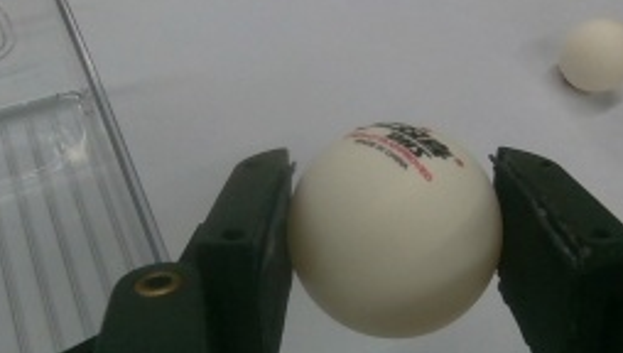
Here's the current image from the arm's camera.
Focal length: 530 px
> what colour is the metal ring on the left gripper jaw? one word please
gold
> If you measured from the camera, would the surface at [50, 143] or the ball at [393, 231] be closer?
The ball at [393, 231]
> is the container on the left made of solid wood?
no, it's clear and see-through
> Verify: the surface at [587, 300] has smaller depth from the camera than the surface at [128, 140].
Yes
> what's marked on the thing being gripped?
it has a black printed logo with red and black lettering near the top.
